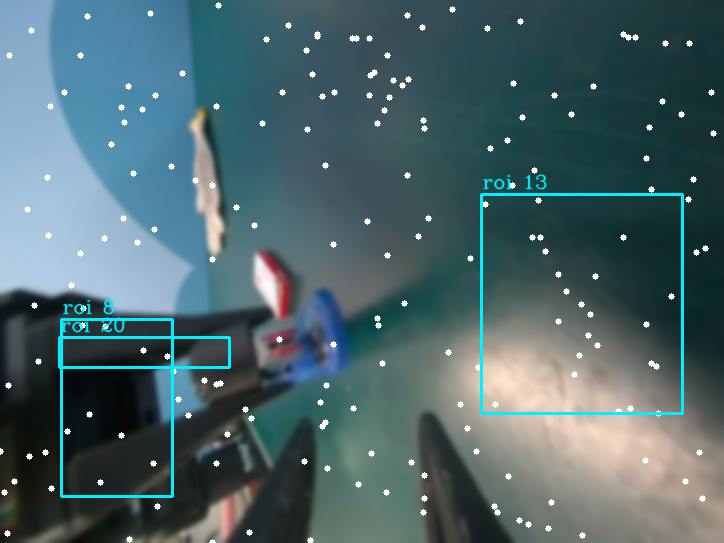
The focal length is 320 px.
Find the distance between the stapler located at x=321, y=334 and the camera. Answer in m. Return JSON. {"answer_m": 0.140}
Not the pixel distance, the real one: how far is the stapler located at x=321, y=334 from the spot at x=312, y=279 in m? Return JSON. {"answer_m": 0.137}
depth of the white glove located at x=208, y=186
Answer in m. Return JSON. {"answer_m": 0.527}
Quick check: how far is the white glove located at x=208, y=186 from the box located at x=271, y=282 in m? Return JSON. {"answer_m": 0.303}
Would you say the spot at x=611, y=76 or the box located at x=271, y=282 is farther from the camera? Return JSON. {"answer": "box located at x=271, y=282"}
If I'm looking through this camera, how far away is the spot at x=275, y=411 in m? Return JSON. {"answer_m": 0.402}
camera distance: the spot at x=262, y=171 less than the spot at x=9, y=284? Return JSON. {"answer": true}
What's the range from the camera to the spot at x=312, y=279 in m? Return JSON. {"answer_m": 0.274}
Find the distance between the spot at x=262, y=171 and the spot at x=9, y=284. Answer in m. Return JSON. {"answer_m": 0.530}
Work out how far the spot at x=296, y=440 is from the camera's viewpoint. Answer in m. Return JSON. {"answer_m": 0.083}
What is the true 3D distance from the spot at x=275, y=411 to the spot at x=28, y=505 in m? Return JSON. {"answer_m": 0.314}
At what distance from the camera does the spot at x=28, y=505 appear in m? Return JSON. {"answer_m": 0.102}
